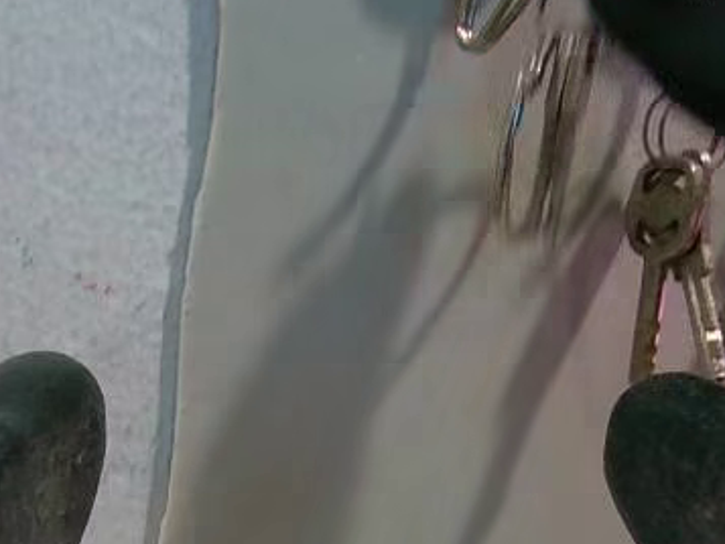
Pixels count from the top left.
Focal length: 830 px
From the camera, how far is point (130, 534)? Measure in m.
about 0.170 meters
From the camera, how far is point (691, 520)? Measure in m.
about 0.085 meters
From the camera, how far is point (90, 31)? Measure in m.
about 0.142 meters
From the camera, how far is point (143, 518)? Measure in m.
about 0.171 meters
